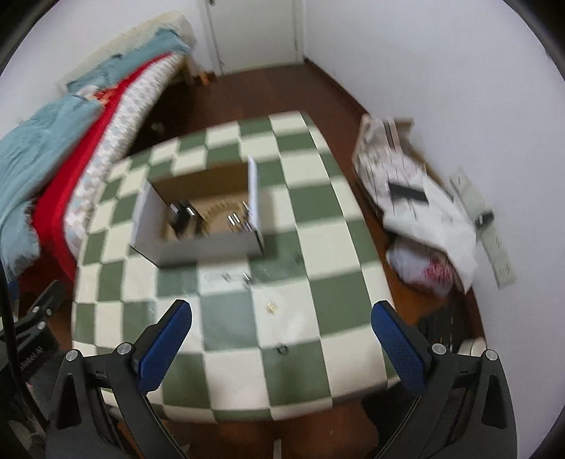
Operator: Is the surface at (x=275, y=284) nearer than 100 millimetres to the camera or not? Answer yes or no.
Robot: No
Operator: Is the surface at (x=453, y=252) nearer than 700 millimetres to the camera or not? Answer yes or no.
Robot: Yes
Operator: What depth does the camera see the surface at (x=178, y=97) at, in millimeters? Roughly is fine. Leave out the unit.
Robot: 1591
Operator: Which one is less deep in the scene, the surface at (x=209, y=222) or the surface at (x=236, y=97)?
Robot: surface at (x=209, y=222)
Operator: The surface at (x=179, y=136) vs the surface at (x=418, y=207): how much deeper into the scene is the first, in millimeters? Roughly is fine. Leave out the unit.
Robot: 620
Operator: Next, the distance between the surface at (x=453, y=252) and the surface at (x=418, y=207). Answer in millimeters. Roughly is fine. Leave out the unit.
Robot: 202
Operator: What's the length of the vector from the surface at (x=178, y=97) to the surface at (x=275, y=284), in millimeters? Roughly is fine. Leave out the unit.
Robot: 2168
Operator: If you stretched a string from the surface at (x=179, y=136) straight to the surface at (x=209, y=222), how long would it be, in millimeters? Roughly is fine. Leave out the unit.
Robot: 1245
